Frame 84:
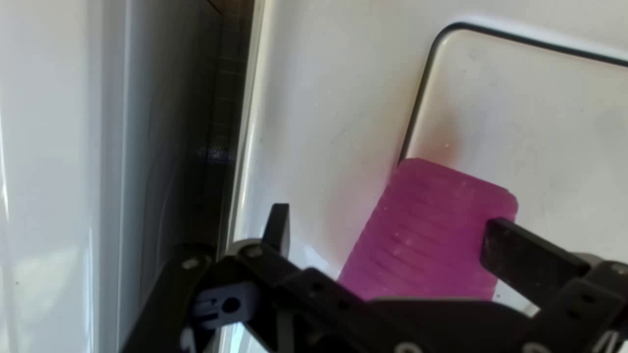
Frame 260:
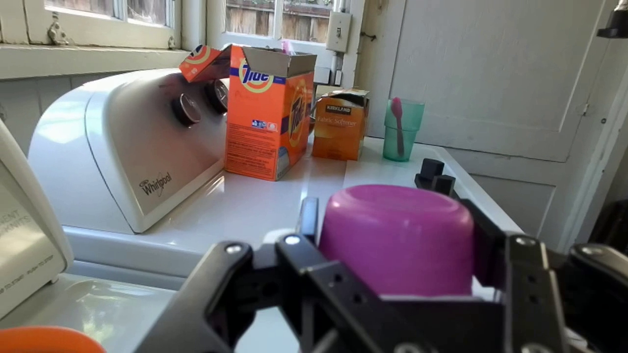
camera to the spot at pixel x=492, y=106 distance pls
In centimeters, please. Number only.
121.0
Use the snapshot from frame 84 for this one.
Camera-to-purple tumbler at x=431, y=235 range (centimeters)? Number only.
15.2
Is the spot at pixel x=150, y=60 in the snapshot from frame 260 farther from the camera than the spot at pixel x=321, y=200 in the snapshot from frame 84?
Yes
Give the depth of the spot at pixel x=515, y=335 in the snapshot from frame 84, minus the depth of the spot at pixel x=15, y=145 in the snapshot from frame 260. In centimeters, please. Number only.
-21.7
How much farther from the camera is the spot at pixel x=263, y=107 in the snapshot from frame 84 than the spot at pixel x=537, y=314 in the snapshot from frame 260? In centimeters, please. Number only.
9.0
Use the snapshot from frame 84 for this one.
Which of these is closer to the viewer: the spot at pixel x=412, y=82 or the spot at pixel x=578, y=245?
spot at pixel x=412, y=82
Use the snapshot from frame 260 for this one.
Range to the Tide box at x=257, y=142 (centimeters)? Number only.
62.2
